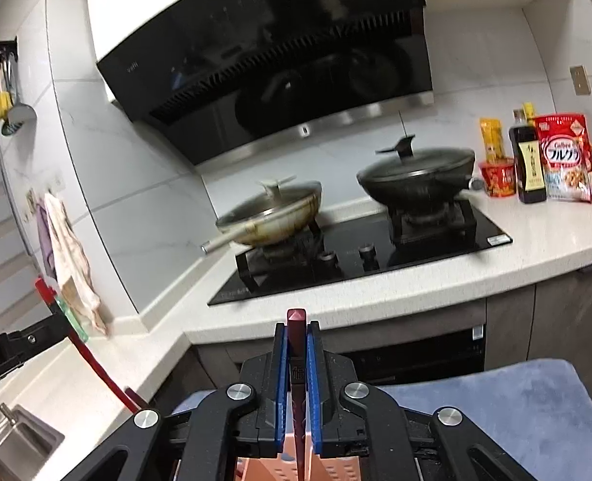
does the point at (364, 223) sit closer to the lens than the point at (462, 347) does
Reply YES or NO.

NO.

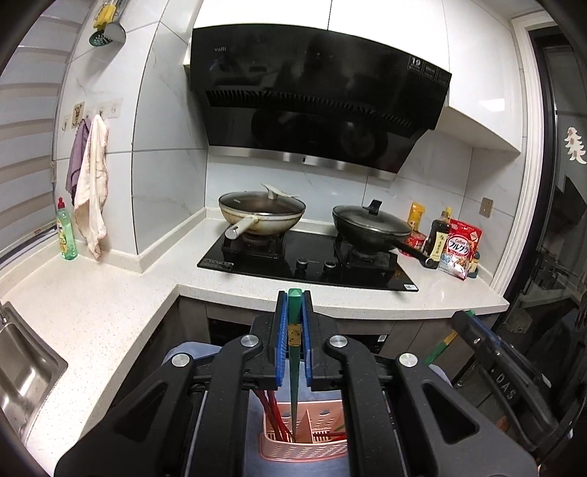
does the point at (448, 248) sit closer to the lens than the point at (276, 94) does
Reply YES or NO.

NO.

